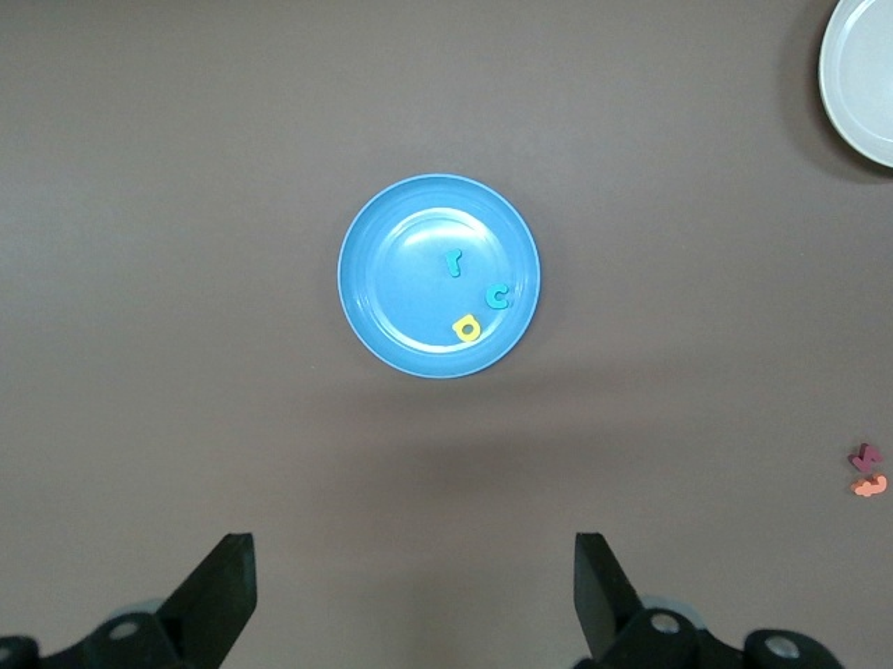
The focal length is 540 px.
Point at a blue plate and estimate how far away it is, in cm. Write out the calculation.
Pixel: (438, 264)
Endpoints: (438, 174), (438, 377)
Apparent span = 377 - 174 = 203 px
True span ≈ 19.8 cm
Distance from the camera = focal length · true span / apparent span = 540 · 19.8 / 203 = 52.7 cm
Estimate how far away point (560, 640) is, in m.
0.602
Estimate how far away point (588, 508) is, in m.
0.576
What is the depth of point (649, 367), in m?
0.548
